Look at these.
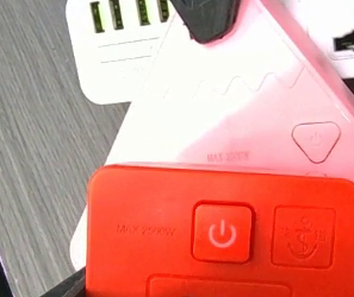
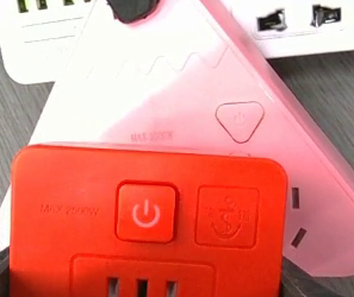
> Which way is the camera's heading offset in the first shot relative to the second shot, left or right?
Left.
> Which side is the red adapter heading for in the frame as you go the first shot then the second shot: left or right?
Left.
